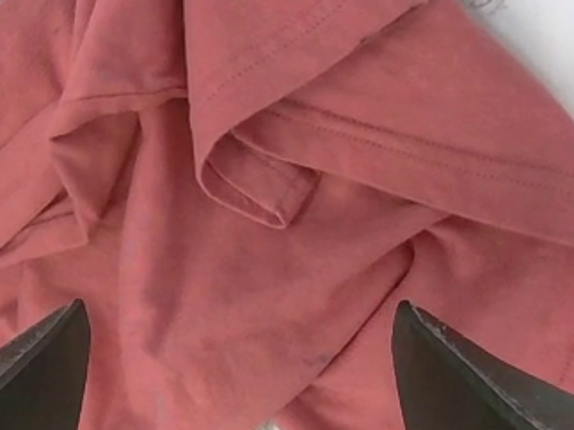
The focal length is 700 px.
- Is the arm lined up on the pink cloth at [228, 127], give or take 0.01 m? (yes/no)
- No
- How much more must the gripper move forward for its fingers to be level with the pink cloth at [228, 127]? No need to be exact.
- 9 cm or so.
